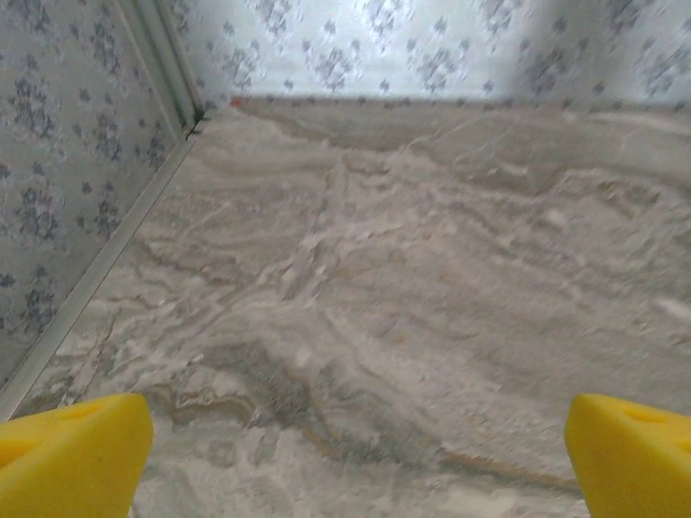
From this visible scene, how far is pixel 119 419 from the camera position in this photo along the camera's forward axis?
0.274 feet

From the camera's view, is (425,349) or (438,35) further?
(438,35)

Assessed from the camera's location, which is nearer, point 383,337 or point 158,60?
point 383,337

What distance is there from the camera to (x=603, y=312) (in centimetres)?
29.0

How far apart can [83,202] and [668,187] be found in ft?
1.807

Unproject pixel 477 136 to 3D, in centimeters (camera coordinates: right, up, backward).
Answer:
(13.8, 12.5, -43.2)

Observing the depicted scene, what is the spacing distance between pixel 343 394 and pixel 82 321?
205mm

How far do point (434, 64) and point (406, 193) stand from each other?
0.195 metres

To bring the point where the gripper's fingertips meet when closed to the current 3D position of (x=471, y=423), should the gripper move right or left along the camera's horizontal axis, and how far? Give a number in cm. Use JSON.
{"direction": "right", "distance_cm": 7.3}

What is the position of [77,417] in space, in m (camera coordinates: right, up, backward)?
(-0.050, -0.030, -0.079)

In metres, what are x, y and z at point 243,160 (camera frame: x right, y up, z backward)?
(-0.102, 0.101, -0.432)

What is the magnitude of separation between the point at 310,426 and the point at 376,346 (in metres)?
0.067

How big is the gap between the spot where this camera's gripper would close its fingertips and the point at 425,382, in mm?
185

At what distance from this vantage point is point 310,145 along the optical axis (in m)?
0.442

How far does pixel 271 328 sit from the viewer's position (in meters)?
0.299

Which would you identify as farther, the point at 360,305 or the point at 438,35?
the point at 438,35

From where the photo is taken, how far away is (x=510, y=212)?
1.176 feet

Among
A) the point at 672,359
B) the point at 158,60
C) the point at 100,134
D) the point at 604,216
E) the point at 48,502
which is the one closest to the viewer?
the point at 48,502

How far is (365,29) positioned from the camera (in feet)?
1.532

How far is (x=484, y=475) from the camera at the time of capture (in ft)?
0.753

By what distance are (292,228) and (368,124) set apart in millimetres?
169

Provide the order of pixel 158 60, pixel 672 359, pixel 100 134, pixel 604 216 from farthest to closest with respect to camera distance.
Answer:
pixel 158 60 → pixel 100 134 → pixel 604 216 → pixel 672 359

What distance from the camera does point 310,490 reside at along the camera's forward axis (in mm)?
231

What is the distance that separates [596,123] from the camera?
433 millimetres

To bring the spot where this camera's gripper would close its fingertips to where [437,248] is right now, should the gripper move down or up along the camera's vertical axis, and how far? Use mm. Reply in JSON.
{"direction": "up", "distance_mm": 43}

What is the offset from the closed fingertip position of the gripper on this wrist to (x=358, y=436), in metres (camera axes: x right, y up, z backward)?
(0.007, -0.069, -0.154)

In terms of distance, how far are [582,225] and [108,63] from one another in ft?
1.617
